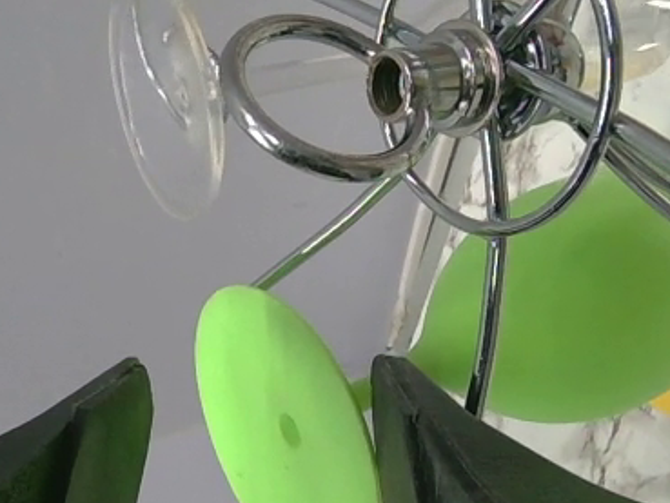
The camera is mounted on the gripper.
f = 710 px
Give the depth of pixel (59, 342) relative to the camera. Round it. The depth is 50 centimetres.
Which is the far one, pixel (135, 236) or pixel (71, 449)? Pixel (135, 236) is further away.
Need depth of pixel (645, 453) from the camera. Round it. The camera is 49 centimetres from pixel (645, 453).
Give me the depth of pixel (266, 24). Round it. Estimated at 11 centimetres.
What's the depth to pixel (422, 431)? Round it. Depth: 10 centimetres.
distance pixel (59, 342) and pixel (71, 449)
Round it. Close to 44 centimetres.
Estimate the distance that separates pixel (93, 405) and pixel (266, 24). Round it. Just about 7 centimetres.
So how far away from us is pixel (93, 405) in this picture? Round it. Approximately 11 centimetres.
